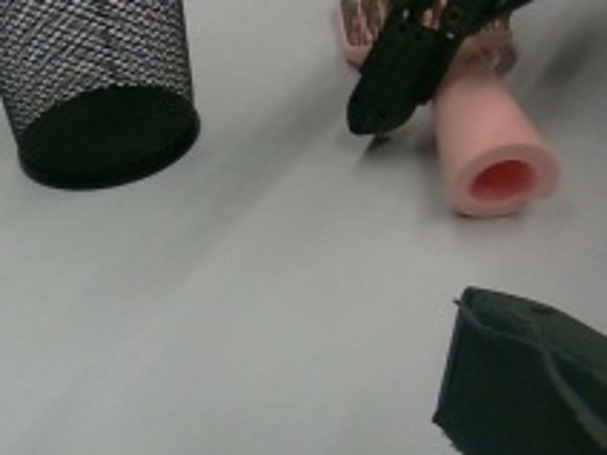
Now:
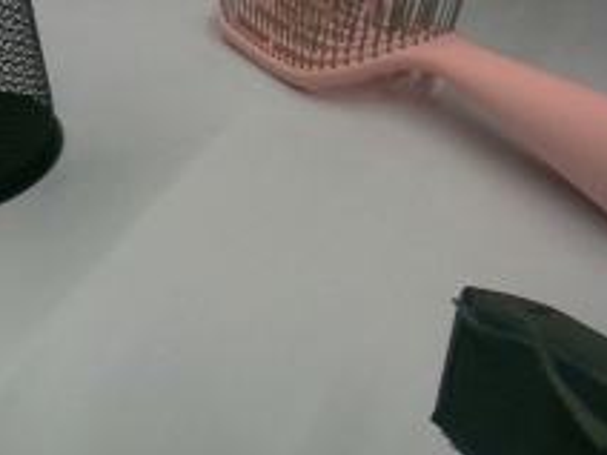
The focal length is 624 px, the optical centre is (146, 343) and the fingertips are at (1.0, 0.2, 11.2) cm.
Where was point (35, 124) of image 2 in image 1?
[175, 113]
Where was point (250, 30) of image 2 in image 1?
[358, 32]
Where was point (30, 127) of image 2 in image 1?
[170, 115]
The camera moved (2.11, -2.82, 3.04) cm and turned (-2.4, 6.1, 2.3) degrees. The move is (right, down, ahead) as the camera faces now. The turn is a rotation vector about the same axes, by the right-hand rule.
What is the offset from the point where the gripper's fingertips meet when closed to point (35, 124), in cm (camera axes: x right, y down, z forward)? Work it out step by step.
In image 1: (175, 113)
Lens distortion: small
With the camera's turn undone = (175, 113) rotated by (2.4, -6.1, -2.3) degrees = (98, 83)
Disparity in x = 98 - 35 = 63 px
Pixels from centre = 98 - 146 = -48 px
Depth = (focal length * move right - pixels from centre * move ahead) / disparity = (624 * 2.11 - (-48) * 3.04) / 63 = (1316.64 - (-145.92)) / 63 = 1462.56 / 63 = 23.2 cm
Right of the camera = (x - centre x) * depth / focal length = (35 - 146) * 23.2 / 624 = -4.1 cm
Down from the camera = (y - centre y) * depth / focal length = (124 - 343) * 23.2 / 624 = -8.1 cm
From the fingertips = (right, down, depth) - fingertips = (-4.1, -8.1, 23.2) - (1.0, 0.2, 11.2) = (-5.1, -8.3, 12.0) cm
Is that point where the fingertips would close? no
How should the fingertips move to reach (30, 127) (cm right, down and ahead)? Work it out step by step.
In image 1: (170, 115)
Lens distortion: small
With the camera's turn undone = (170, 115) rotated by (2.4, -6.1, -2.3) degrees = (93, 85)
Disparity in x = 93 - 30 = 63 px
Pixels from centre = 93 - 146 = -53 px
Depth = (focal length * move right - pixels from centre * move ahead) / disparity = (624 * 2.11 - (-53) * 3.04) / 63 = (1316.64 - (-161.12)) / 63 = 1477.76 / 63 = 23.5 cm
Right of the camera = (x - centre x) * depth / focal length = (30 - 146) * 23.5 / 624 = -4.4 cm
Down from the camera = (y - centre y) * depth / focal length = (127 - 343) * 23.5 / 624 = -8.1 cm
From the fingertips = (right, down, depth) - fingertips = (-4.4, -8.1, 23.5) - (1.0, 0.2, 11.2) = (-5.4, -8.3, 12.3) cm
Is that point where the fingertips would close? no
